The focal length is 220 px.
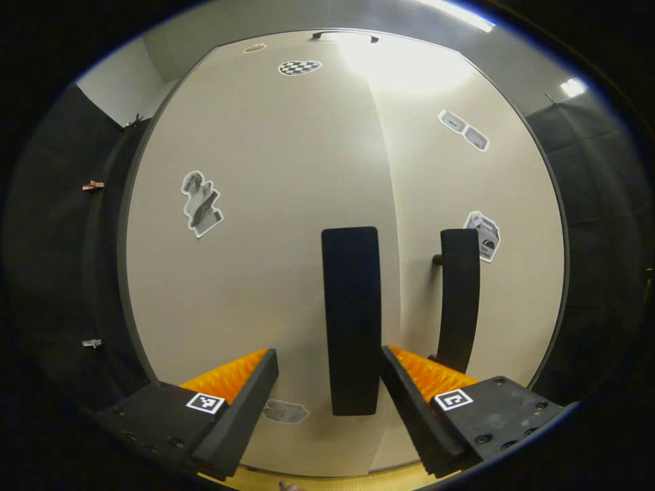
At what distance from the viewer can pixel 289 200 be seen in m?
0.154

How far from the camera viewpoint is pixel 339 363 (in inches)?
4.65

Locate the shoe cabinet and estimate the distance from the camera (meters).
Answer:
[271,273], 0.150 meters

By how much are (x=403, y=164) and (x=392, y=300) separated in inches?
4.72

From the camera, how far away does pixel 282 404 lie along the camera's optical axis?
14.1cm

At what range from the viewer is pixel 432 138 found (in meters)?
0.160

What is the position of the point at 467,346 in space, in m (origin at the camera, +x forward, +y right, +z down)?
(0.100, 0.086, 0.069)

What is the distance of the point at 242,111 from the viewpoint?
0.164 metres

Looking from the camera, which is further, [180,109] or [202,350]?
[180,109]

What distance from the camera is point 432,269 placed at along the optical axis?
14.9cm

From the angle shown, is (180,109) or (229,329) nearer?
(229,329)

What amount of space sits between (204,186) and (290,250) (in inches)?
3.96

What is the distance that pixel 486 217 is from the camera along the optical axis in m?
0.152

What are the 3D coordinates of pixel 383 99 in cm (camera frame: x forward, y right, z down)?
(16.5, 5.6, -16.3)

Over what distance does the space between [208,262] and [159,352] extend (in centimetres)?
13.5

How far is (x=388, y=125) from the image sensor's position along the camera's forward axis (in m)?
0.161
